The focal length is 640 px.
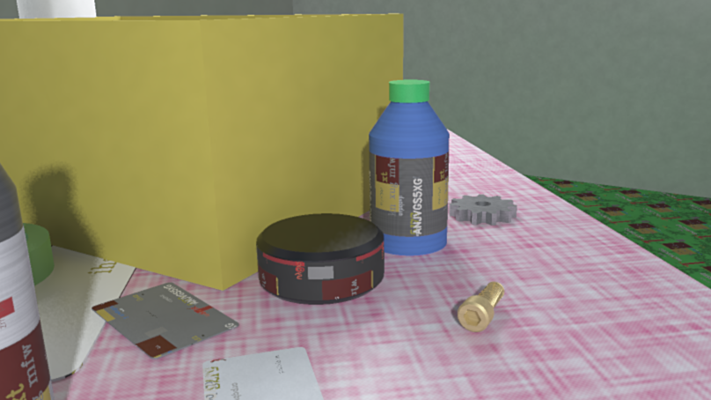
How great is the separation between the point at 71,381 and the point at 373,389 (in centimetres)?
15.2

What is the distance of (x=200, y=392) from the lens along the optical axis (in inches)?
12.18

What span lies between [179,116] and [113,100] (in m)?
0.059

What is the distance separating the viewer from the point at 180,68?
0.386 m

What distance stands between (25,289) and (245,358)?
0.394 ft

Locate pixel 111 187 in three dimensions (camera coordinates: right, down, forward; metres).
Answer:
(-0.171, -0.009, 0.449)

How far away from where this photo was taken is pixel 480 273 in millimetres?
438

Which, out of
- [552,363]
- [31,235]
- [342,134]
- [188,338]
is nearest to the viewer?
[552,363]

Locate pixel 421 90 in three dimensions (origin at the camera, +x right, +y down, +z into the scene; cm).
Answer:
(4.7, -7.8, 45.4)

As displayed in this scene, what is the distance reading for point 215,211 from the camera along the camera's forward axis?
1.319ft

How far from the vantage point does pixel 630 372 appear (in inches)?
12.48

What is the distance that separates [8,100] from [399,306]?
33.5 cm

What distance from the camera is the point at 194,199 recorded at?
0.409m

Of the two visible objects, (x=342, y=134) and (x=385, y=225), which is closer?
(x=385, y=225)

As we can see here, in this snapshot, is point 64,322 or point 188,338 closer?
point 188,338

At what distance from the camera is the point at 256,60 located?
41.5cm

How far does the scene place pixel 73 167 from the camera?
18.33 inches
